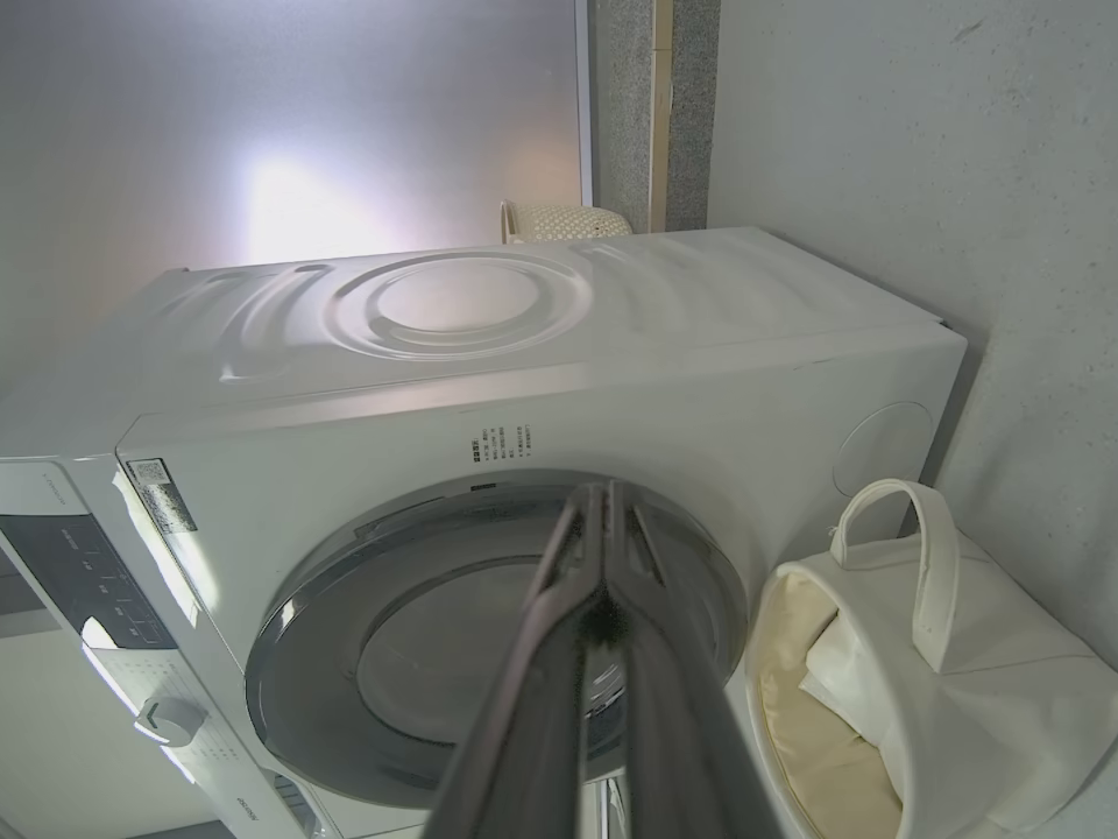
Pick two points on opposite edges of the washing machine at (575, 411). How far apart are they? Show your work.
Real size ≈ 82.9 cm
Edges: (83, 650), (853, 277)
Size in pixels = √((853 - 83)² + (650 - 277)²) = 856 px
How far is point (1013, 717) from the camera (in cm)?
40.7
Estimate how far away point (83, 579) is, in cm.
44.1
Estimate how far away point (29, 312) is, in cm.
109.7
